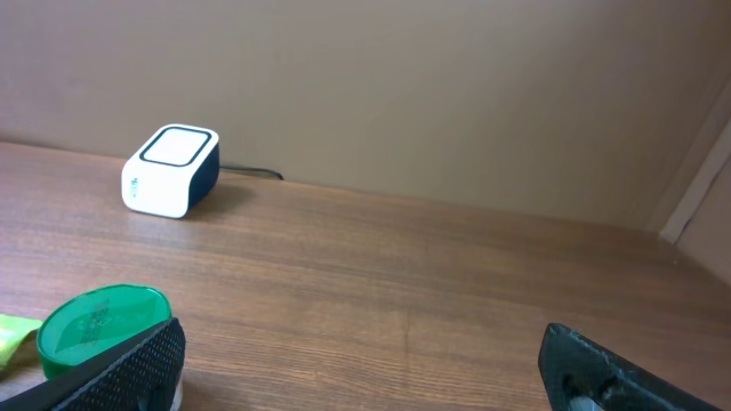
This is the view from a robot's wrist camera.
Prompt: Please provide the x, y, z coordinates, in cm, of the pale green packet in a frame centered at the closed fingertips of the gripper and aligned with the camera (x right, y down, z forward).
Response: -24.9, 5.8, 17.7

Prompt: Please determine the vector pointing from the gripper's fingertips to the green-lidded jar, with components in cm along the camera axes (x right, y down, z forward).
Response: -14.7, 2.9, 12.7

